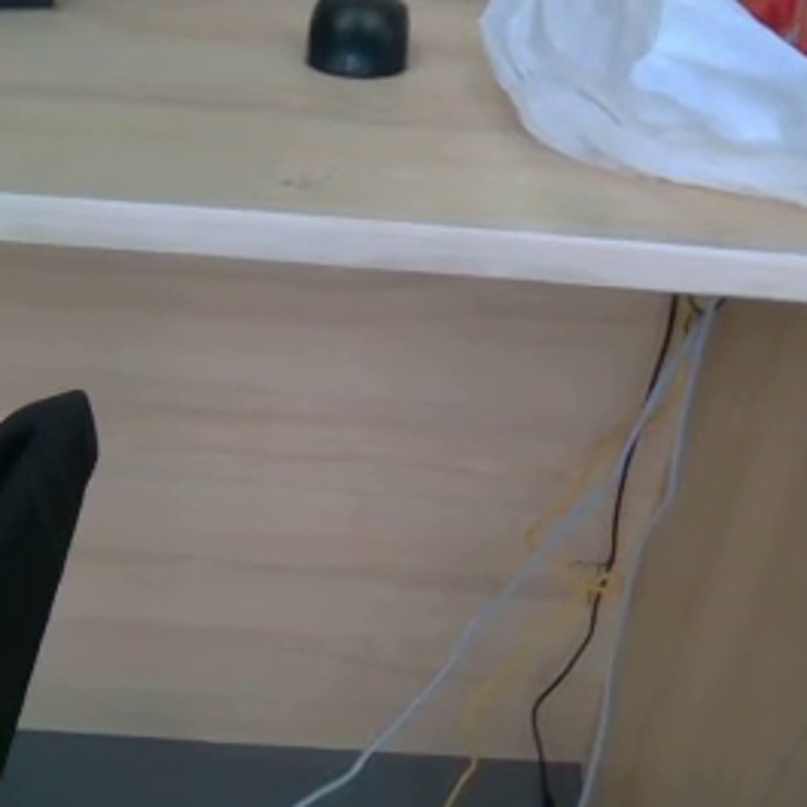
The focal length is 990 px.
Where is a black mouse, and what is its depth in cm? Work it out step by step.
Location: (360, 22)
Edges: (312, 33), (406, 33)
Size in the image = 406 - 312 = 94 px
Actual size: about 4.6 cm
Depth = focal length * actual size / size in the image = 990 * 4.6 / 94 = 48.4 cm
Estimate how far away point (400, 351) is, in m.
0.90
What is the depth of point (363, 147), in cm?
41.2
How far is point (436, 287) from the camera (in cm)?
86.4
